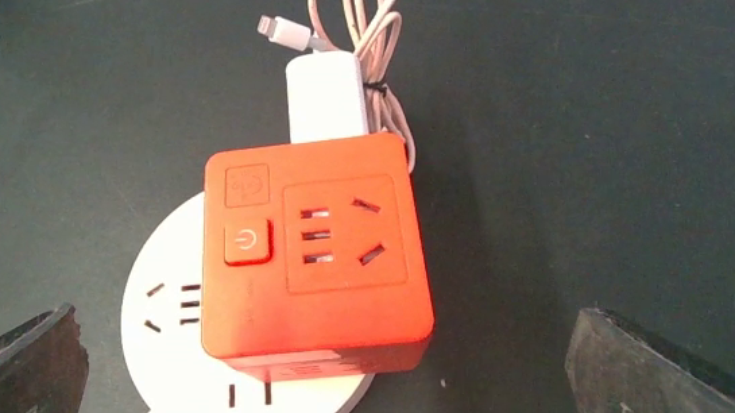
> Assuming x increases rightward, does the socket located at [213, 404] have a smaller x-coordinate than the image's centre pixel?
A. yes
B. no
A
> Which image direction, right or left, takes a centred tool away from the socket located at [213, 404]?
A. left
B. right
B
